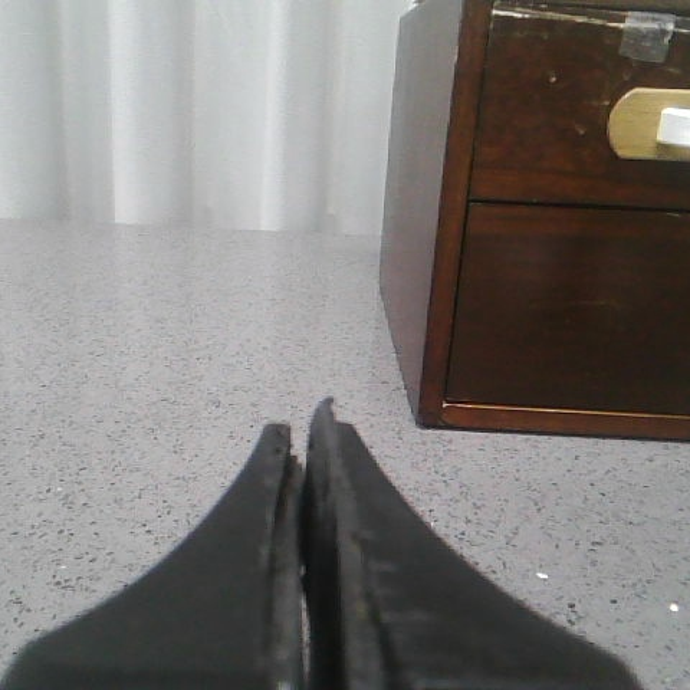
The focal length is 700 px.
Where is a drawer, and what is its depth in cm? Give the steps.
Pixel: (600, 309)
Opposite edges: (607, 409), (618, 211)
Size in the image = √((618 - 607)² + (409 - 211)²) = 198 px
Physical size ≈ 9.9 cm
Distance from the camera = focal length · physical size / size in the image = 700 · 9.9 / 198 = 35.0 cm
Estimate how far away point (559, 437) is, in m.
0.35
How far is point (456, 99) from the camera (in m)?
0.31
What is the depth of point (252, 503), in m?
0.09
